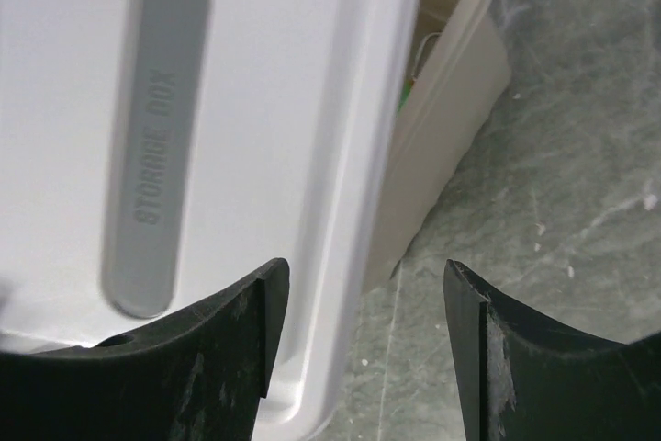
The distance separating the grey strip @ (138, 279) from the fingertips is 0.125 m.
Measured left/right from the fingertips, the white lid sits 0.034 m to the left.
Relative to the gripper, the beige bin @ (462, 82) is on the right.
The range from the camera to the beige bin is 0.268 m.
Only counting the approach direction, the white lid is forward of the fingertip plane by 0.088 m.
